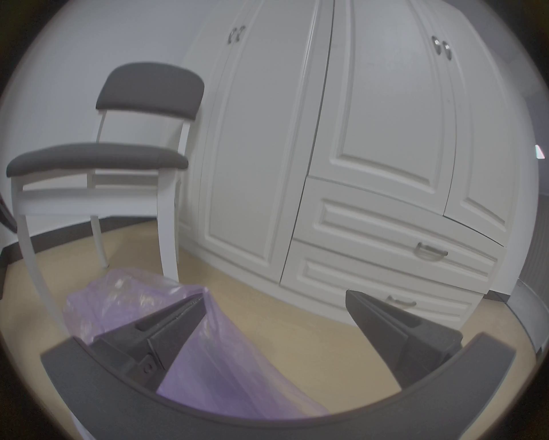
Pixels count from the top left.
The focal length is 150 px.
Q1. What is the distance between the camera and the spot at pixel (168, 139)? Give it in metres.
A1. 0.580

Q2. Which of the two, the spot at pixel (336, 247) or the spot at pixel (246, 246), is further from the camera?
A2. spot at pixel (246, 246)

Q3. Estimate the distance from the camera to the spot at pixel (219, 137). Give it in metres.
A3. 0.468

